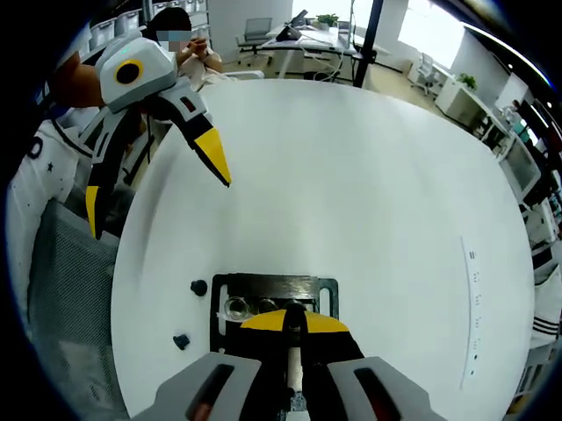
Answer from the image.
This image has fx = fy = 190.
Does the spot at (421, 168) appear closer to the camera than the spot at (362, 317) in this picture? No.
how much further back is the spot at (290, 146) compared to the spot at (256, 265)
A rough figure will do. 80 mm.
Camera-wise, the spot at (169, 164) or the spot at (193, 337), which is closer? The spot at (193, 337).
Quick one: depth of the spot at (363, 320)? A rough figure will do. 182 mm.
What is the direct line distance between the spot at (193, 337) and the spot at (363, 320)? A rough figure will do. 198 mm.
